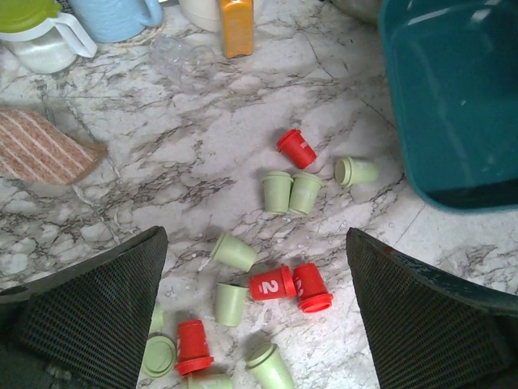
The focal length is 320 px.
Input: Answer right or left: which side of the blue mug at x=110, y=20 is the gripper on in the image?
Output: Right.
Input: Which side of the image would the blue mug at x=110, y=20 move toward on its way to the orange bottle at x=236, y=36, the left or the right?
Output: Right.
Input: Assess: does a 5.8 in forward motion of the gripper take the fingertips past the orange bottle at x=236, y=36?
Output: No.
